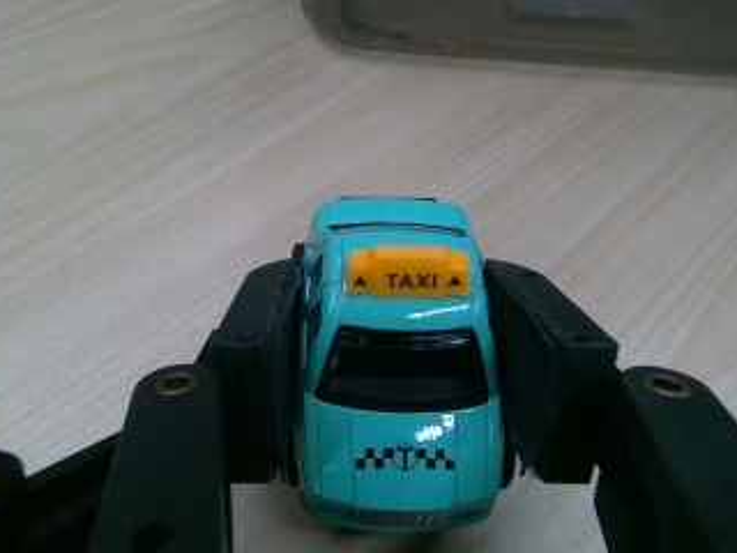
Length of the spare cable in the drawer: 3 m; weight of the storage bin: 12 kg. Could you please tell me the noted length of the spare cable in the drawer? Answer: The spare cable in the drawer is noted as 3 m long.
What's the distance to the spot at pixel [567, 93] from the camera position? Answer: Around 6.8 in
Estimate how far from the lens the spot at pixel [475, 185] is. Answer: Around 5.8 in
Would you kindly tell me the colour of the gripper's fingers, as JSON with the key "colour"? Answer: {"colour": "black"}
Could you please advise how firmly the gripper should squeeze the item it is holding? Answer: Gently, to avoid scratching it
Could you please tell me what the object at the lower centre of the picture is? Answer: A toy taxi
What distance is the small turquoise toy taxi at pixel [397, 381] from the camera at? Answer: Around 3.2 in
